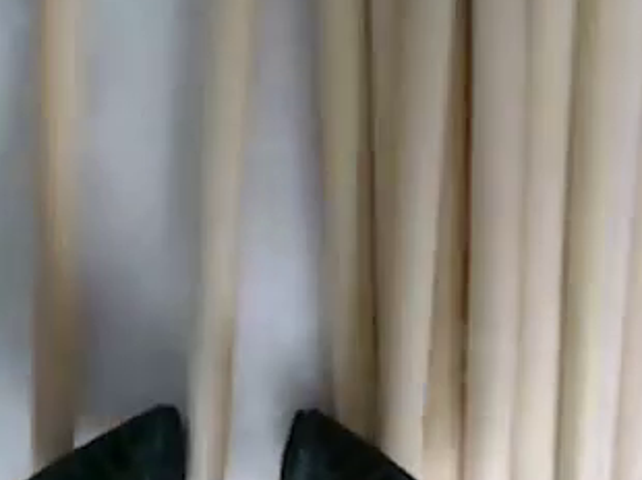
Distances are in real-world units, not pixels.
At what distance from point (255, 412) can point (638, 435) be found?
53mm

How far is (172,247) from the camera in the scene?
0.396ft

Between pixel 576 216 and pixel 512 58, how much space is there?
24 mm

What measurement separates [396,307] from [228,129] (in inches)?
1.29

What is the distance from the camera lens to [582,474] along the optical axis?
131 millimetres

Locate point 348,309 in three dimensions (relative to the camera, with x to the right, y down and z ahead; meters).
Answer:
(0.004, 0.009, 0.127)

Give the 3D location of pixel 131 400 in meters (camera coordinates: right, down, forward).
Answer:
(-0.026, 0.022, 0.128)

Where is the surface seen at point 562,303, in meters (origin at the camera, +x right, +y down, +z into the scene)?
(0.033, 0.009, 0.131)

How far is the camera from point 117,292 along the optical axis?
4.80 inches

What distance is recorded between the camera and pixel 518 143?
0.396ft

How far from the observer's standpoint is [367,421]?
0.422 feet

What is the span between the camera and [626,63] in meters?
0.118

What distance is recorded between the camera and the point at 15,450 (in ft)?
0.414

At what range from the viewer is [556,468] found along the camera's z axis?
0.133 metres

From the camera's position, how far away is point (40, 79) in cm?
11.2

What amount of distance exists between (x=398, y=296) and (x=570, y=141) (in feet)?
0.095

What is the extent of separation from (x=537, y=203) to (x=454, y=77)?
20 mm
